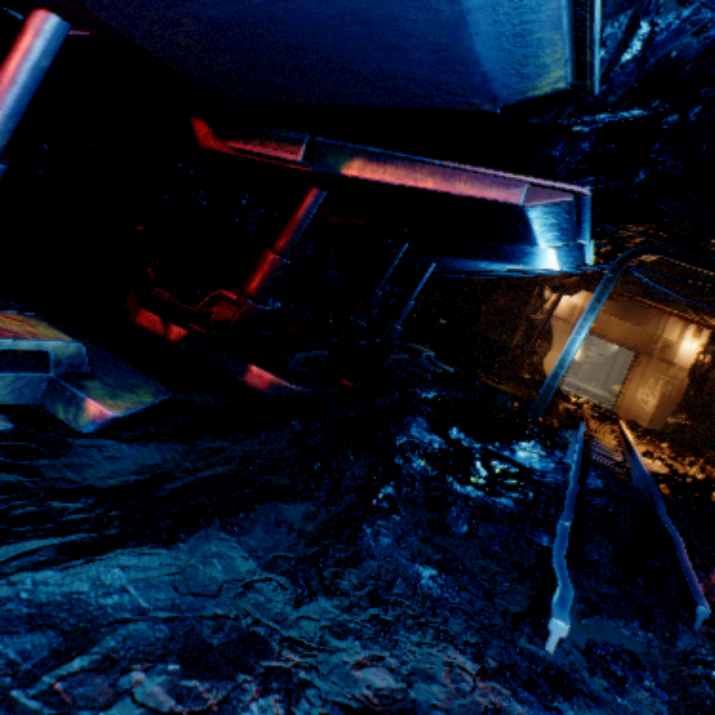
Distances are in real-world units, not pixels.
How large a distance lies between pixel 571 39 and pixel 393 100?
0.84 meters

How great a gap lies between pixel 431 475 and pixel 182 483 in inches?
90.8

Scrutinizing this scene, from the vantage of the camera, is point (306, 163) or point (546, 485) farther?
point (546, 485)

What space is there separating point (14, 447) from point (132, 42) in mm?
1781

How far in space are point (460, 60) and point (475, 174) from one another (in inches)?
71.8

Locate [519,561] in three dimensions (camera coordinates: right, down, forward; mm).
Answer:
(902, 1110, 3692)

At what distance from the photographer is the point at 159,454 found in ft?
9.40

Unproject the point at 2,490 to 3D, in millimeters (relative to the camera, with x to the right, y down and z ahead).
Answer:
(-1157, 421, 2023)

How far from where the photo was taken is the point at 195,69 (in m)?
2.74

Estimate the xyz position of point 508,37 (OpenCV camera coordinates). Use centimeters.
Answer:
(53, -112, 201)

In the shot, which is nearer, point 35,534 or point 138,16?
point 35,534

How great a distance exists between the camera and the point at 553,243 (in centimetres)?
519

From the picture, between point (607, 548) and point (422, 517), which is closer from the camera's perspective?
point (422, 517)

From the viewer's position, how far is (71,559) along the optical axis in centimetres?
186

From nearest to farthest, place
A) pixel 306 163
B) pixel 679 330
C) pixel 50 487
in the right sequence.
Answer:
pixel 50 487 < pixel 306 163 < pixel 679 330

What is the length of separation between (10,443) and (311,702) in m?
1.40

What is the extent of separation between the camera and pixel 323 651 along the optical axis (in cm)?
210

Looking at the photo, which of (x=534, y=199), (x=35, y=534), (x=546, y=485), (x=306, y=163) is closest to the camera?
(x=35, y=534)

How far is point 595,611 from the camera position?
3.50 metres

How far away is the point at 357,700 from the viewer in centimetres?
196

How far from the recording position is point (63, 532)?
196 cm

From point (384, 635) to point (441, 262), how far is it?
7.81m

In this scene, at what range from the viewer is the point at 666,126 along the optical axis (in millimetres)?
5735
